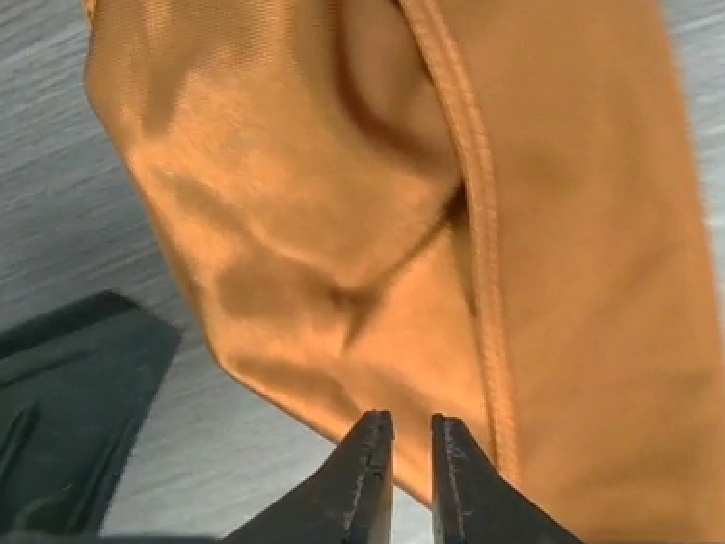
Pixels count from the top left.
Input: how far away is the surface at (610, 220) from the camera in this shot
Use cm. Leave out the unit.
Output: 22.7
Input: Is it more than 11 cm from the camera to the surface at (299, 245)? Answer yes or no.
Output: Yes
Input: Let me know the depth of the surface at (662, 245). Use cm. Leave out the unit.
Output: 22.7
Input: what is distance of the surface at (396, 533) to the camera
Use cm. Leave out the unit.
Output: 26.0
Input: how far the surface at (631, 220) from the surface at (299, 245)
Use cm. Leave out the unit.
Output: 10.1
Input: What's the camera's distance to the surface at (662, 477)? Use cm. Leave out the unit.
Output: 23.7
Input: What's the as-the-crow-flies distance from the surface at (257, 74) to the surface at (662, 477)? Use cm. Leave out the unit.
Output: 17.8
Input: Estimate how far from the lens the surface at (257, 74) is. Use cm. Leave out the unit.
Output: 16.5
